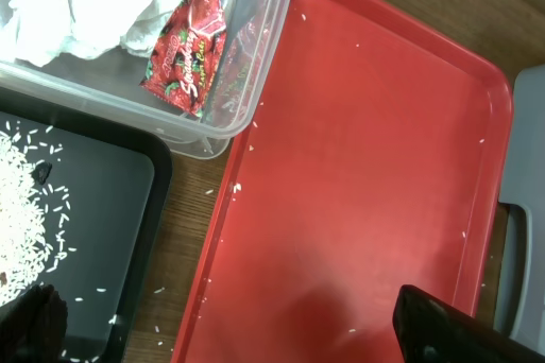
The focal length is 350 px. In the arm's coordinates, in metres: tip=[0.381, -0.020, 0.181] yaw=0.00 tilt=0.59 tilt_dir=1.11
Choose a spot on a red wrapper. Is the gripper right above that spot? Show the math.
Red wrapper: pixel (190, 44)
Where the gripper would land: (161, 237)
Gap right in the picture ~ 0.016 m
Gap up in the picture ~ 0.154 m
Picture right, in the arm's axes = (cos(yaw), sin(yaw)) = (cos(0.00), sin(0.00)) = (1.000, 0.000)
Picture up, in the arm's axes = (-sin(yaw), cos(yaw)) = (0.000, 1.000)
Move = gap right * picture right + gap up * picture up = 0.016 * (1.000, 0.000) + 0.154 * (0.000, 1.000) = (0.016, 0.154) m
New position = tip + move = (0.381, -0.020) + (0.016, 0.154) = (0.397, 0.134) m
Distance to move = sqrt(0.016**2 + 0.154**2) = 0.155 m
Lined up (within 0.02 m)? 0.155 >= 0.02, so no
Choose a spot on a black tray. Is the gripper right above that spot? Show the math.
Black tray: pixel (115, 168)
Where the gripper would land: (161, 237)
Gap right in the picture ~ -0.037 m
Gap up in the picture ~ 0.054 m
Picture right, in the arm's axes = (cos(yaw), sin(yaw)) = (cos(0.00), sin(0.00)) = (1.000, 0.000)
Picture up, in the arm's axes = (-sin(yaw), cos(yaw)) = (0.000, 1.000)
Move = gap right * picture right + gap up * picture up = -0.037 * (1.000, 0.000) + 0.054 * (0.000, 1.000) = (-0.037, 0.054) m
New position = tip + move = (0.381, -0.020) + (-0.037, 0.054) = (0.344, 0.034) m
Distance to move = sqrt((-0.037)**2 + 0.054**2) = 0.065 m
Lined up (within 0.02 m)? 0.065 >= 0.02, so no
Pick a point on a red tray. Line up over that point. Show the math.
Red tray: pixel (355, 218)
Where the gripper would land: (161, 237)
Gap right in the picture ~ 0.182 m
Gap up in the picture ~ 0.016 m
Picture right, in the arm's axes = (cos(yaw), sin(yaw)) = (cos(0.00), sin(0.00)) = (1.000, 0.000)
Picture up, in the arm's axes = (-sin(yaw), cos(yaw)) = (0.000, 1.000)
Move = gap right * picture right + gap up * picture up = 0.182 * (1.000, 0.000) + 0.016 * (0.000, 1.000) = (0.182, 0.016) m
New position = tip + move = (0.381, -0.020) + (0.182, 0.016) = (0.563, -0.004) m
Distance to move = sqrt(0.182**2 + 0.016**2) = 0.183 m
Already lined up (within 0.02 m)? 0.183 >= 0.02, so no
